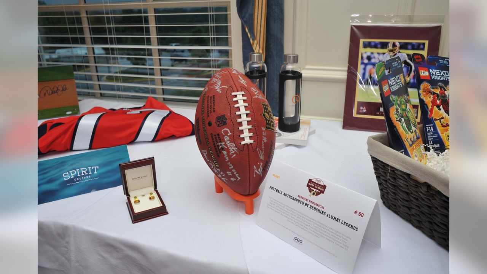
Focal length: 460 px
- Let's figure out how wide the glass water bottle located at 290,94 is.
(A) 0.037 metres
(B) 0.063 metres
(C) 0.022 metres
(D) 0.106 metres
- (B) 0.063 metres
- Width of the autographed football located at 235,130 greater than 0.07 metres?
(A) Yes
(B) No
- (A) Yes
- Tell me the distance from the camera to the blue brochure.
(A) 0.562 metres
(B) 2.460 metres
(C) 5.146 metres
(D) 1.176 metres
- (D) 1.176 metres
